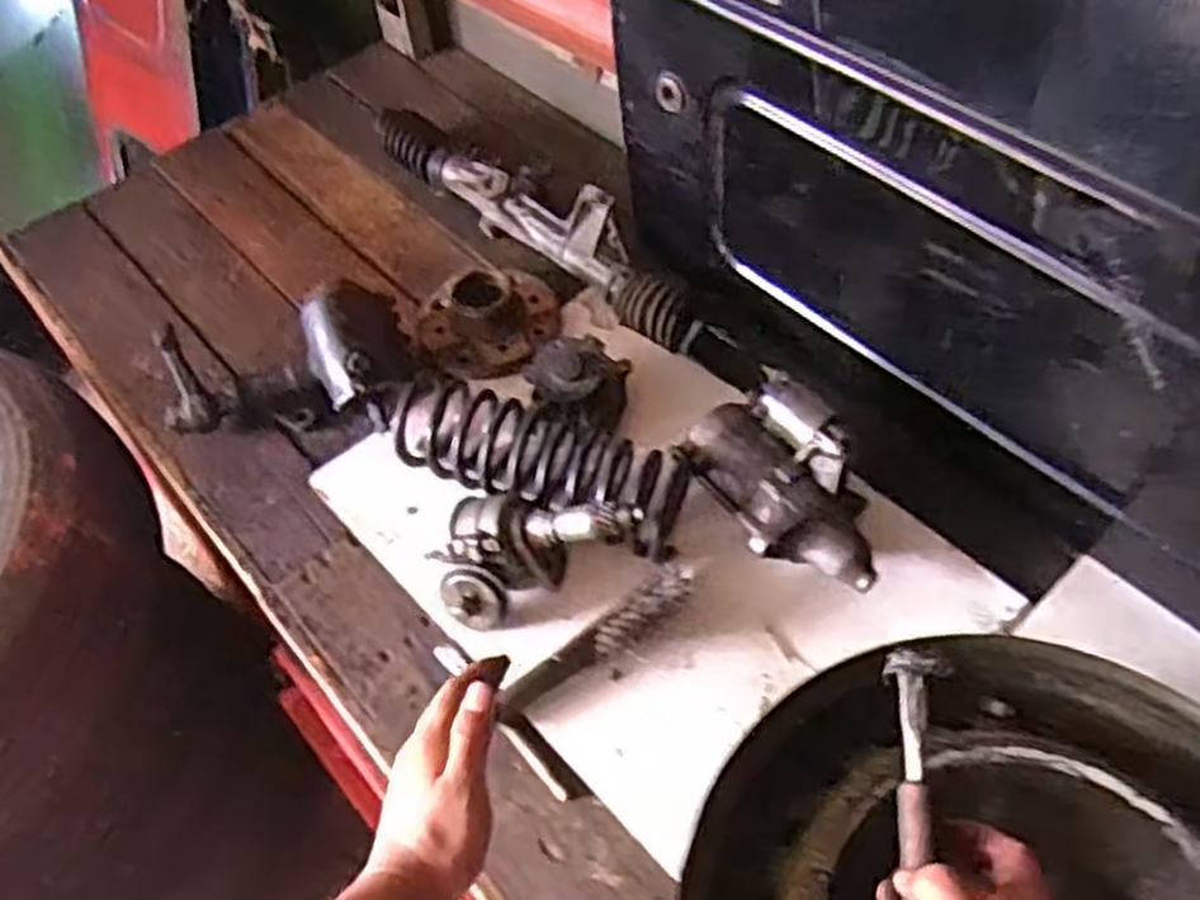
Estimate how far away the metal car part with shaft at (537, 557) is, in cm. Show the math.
Edge pixels: (453, 618), (622, 507)
Actual size parallel to the image plane ≈ 16.7 cm
Apparent size = √((622 − 453)² + (618 − 507)²) = 202 px
Focal length ≈ 1000 px
Depth = focal length × actual size ÷ apparent size = 1000 × 16.7 ÷ 202 = 82.7 cm
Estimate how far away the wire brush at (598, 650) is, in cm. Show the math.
Edge pixels: (498, 716), (697, 570)
Actual size parallel to the image plane ≈ 19.7 cm
Apparent size = √((697 − 498)² + (716 − 570)²) = 247 px
Depth = focal length × actual size ÷ apparent size = 1000 × 19.7 ÷ 247 = 79.8 cm
